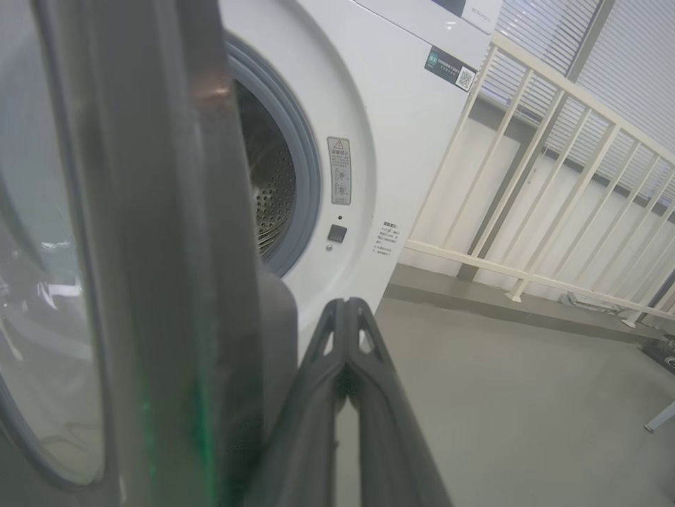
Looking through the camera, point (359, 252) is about 47cm away.
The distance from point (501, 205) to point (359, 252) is 135cm.
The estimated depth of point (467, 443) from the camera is 83cm.
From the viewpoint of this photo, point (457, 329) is 139cm away.
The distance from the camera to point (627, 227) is 171cm.
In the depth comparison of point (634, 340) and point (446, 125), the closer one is point (446, 125).
